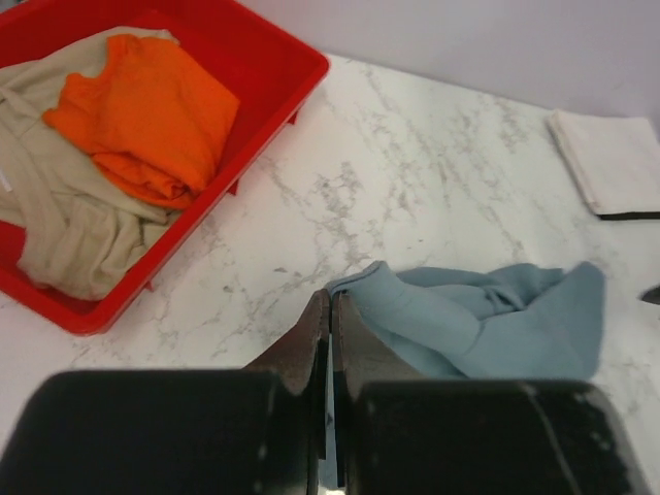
Estimate the camera's range to the spot at [70, 316]. (Unit: millimeters) Return JSON.
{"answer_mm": 303}

Is the camera closer to the spot at [118, 421] than to the spot at [472, 262]? Return JSON.
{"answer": true}

depth of the spot at [213, 328]
(Unit: millimeters) Return JSON.
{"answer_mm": 409}

